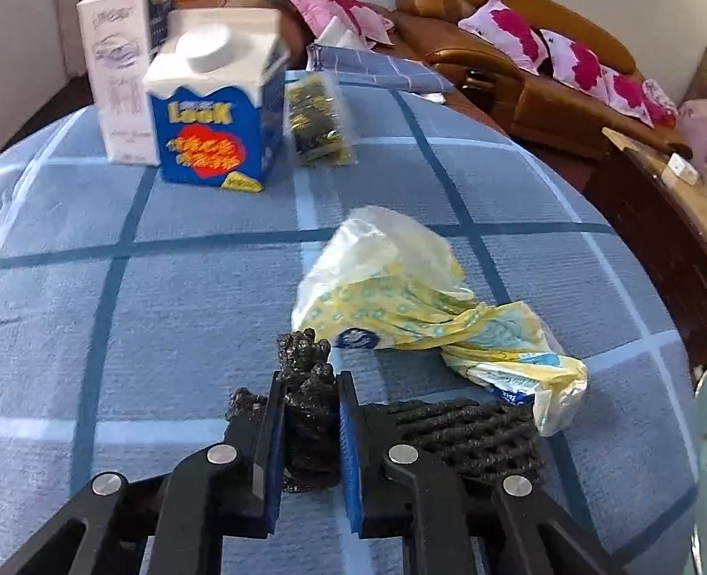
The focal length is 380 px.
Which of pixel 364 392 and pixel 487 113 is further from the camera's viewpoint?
pixel 487 113

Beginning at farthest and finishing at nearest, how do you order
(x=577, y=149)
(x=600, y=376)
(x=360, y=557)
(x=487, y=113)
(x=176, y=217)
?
(x=577, y=149) → (x=487, y=113) → (x=176, y=217) → (x=600, y=376) → (x=360, y=557)

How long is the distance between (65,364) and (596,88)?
2.604 metres

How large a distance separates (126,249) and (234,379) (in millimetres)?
102

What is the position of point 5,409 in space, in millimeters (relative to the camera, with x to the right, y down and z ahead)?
(-156, 56, 108)

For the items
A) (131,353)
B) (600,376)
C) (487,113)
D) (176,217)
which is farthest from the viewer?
(487,113)

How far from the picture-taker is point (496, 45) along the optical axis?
5.091ft

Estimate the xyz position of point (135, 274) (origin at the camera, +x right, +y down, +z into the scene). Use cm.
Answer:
(-11.2, -0.7, 17.1)

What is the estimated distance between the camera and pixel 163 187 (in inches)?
8.55

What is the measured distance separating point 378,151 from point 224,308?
0.578ft

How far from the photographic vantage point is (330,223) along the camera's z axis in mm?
217

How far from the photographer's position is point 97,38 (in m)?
0.153

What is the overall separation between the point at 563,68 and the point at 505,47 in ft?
1.575

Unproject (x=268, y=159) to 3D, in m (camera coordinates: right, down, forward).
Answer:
(-0.054, -0.083, 0.229)

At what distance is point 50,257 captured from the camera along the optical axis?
165 mm

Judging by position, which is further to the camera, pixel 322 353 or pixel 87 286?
pixel 87 286

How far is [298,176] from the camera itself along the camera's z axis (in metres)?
0.242

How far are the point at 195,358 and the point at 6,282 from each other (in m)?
0.134

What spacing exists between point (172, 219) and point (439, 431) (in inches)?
7.13

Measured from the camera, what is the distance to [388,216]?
0.150 meters

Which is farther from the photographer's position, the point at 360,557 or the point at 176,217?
the point at 176,217

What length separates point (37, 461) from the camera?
0.101 m

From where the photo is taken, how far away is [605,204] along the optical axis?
1219mm
